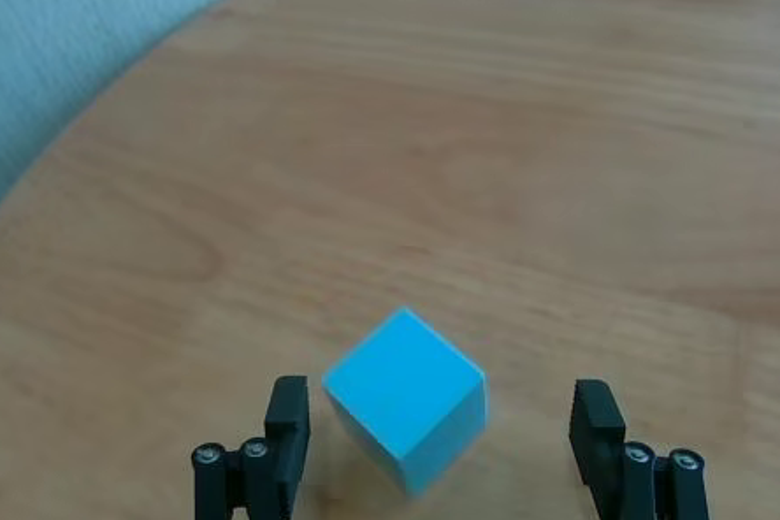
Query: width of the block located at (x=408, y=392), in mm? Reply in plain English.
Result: I'd estimate 41 millimetres.
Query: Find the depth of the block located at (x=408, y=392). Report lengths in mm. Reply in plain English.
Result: 171 millimetres, roughly.
